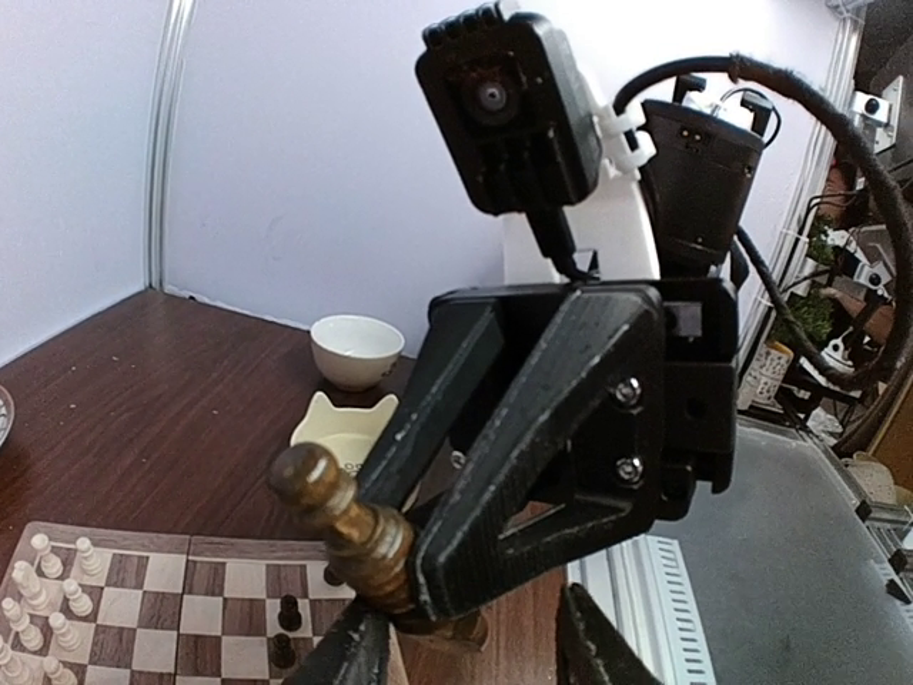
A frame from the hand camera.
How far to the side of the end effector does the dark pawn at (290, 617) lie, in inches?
left by 4.5 inches
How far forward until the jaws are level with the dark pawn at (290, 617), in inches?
4.1 inches
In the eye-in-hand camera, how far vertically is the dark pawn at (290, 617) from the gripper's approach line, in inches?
down by 6.6 inches
